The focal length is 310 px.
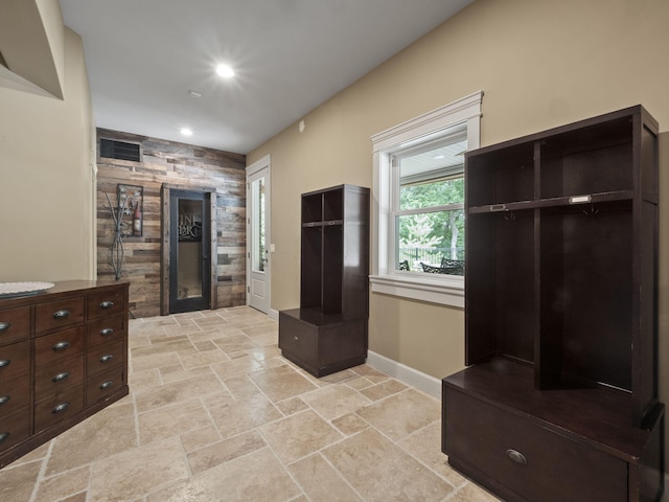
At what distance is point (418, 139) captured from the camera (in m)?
2.68

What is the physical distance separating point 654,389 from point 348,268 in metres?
2.12

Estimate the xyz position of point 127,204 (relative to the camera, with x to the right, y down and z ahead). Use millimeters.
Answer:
(-3307, -741, 4953)

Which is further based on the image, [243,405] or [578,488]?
[243,405]

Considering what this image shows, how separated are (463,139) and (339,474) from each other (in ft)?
8.11

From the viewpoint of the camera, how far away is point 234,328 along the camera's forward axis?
4.49 metres

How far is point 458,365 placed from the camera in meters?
2.36

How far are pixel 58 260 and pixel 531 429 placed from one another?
3.43m

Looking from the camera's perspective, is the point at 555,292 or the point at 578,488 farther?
the point at 555,292

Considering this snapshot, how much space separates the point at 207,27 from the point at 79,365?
108 inches

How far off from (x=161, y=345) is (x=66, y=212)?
187cm

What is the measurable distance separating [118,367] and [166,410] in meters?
0.56

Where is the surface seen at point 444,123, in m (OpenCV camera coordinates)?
(0.87, -1.00, 2.45)

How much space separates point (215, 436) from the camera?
2004mm

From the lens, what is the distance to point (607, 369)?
160 cm

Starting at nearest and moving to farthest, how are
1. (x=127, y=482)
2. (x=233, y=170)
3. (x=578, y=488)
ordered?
(x=578, y=488) < (x=127, y=482) < (x=233, y=170)

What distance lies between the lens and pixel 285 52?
287 cm

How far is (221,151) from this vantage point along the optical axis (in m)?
5.87

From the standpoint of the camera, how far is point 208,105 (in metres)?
3.96

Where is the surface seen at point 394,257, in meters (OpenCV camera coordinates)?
(0.59, 0.07, 3.07)

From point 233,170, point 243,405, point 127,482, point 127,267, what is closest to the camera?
point 127,482

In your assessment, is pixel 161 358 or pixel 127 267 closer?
pixel 161 358

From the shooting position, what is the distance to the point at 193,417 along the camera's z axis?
2223 millimetres
